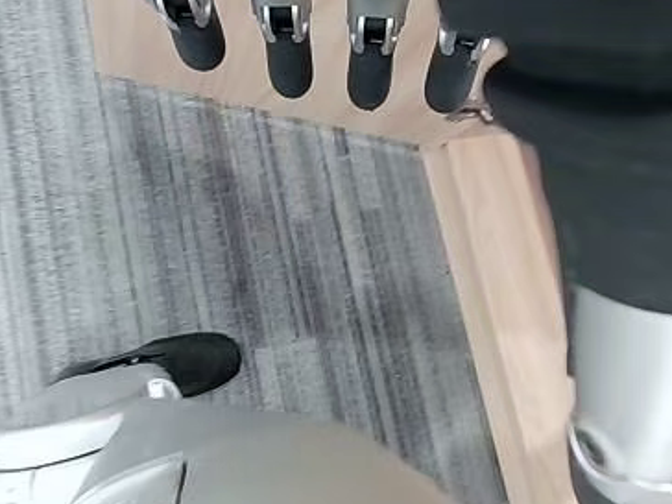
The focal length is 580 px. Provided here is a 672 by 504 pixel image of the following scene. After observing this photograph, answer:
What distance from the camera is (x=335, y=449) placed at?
0.164m

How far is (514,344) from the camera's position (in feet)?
2.291

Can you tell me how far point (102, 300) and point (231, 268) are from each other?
5.48 inches

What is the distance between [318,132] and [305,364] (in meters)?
0.286

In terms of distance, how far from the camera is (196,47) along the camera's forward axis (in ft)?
0.545

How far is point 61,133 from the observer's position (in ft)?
1.999

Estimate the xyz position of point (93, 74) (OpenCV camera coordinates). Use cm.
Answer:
(-26.9, -19.7, 63.1)

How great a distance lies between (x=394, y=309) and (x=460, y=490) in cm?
23.2

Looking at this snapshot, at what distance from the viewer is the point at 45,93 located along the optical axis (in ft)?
2.004

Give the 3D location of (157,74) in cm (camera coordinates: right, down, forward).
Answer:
(-18.8, -18.7, 60.1)

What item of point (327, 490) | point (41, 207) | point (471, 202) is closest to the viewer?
point (327, 490)

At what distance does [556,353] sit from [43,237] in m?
0.602

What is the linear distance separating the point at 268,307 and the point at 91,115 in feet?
0.945

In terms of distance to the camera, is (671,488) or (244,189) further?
(244,189)

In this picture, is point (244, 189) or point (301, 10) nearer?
point (301, 10)

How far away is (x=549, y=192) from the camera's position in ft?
0.245

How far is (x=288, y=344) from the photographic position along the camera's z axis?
2.168 ft

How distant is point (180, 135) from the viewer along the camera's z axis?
2.145 ft

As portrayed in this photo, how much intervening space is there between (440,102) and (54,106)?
0.563 m

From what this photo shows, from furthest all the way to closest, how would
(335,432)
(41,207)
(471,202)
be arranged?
(471,202)
(41,207)
(335,432)

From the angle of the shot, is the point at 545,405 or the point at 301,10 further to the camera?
the point at 545,405

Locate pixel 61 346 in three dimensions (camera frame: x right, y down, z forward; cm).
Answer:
(-27.5, 9.4, 57.7)

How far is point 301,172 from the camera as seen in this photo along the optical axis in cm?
70.0
